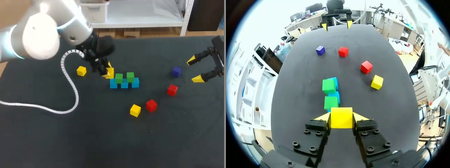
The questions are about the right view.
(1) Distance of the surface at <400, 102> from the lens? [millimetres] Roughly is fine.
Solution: Depth: 198 millimeters.
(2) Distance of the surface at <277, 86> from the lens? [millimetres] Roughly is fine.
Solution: Depth: 276 millimeters.
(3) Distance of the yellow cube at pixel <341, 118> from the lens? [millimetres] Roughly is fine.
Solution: Depth: 92 millimeters.
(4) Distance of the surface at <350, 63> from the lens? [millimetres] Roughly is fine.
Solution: Depth: 283 millimeters.
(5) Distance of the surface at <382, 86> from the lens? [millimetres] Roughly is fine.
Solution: Depth: 231 millimeters.
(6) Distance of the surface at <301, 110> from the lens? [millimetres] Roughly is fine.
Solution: Depth: 221 millimeters.
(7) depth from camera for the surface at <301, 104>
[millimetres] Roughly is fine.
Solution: The camera is 230 millimeters from the surface at <301, 104>.
